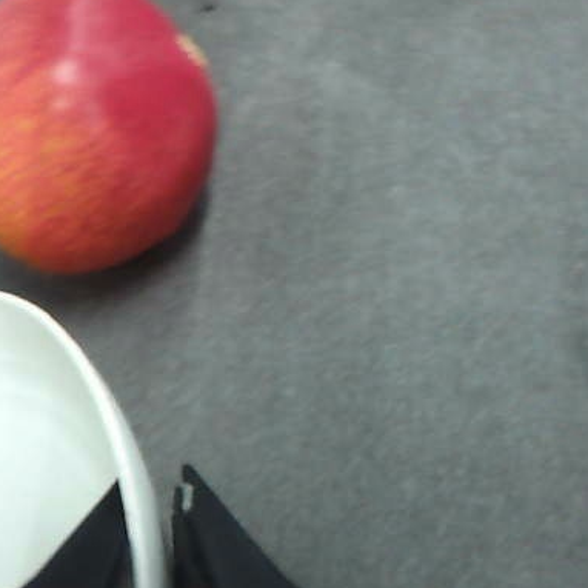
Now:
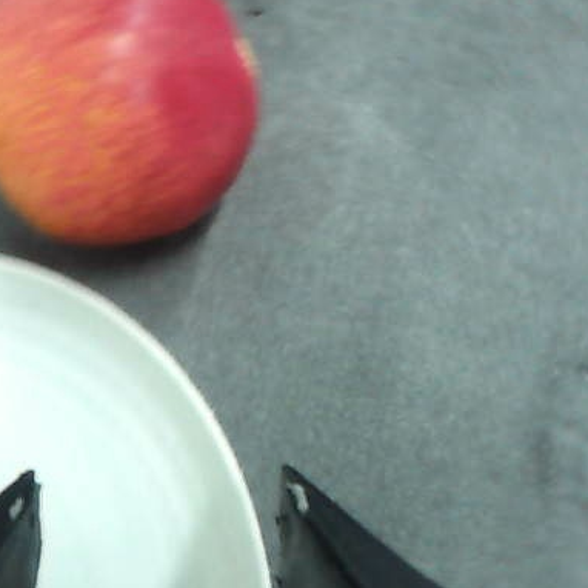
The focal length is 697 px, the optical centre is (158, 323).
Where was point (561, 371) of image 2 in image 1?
[585, 263]
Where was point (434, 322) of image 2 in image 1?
[444, 252]
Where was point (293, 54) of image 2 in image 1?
[247, 36]
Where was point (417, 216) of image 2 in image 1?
[403, 153]
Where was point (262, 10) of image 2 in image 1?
[213, 3]
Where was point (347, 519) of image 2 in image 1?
on the gripper
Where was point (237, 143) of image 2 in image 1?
[197, 133]
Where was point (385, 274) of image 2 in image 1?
[384, 219]
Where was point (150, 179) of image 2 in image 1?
[119, 190]
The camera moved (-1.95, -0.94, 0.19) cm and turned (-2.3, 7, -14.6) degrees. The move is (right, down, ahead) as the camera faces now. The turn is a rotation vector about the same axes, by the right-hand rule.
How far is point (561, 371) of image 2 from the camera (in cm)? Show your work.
Match in image 1: (585, 263)
Lens distortion: small
With the camera's turn undone = (585, 263) rotated by (2.3, -7, 14.6) degrees = (481, 332)
Shift in x = 481 − 561 = -80 px
Pixels from centre = 481 − 158 = 323 px
Depth = (focal length × move right − pixels from centre × move ahead) ÷ shift = (697 × (-1.95) − 323 × 0.19) ÷ (-80) = (-1359.15 − 61.37) ÷ (-80) = -1420.52 ÷ (-80) = 17.8 cm
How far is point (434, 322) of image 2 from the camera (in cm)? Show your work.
Match in image 1: (444, 252)
Lens distortion: small
With the camera's turn undone = (444, 252) rotated by (2.3, -7, 14.6) degrees = (362, 289)
Shift in x = 362 − 434 = -72 px
Pixels from centre = 362 − 158 = 204 px
Depth = (focal length × move right − pixels from centre × move ahead) ÷ shift = (697 × (-1.95) − 204 × 0.19) ÷ (-72) = (-1359.15 − 38.76) ÷ (-72) = -1397.91 ÷ (-72) = 19.4 cm
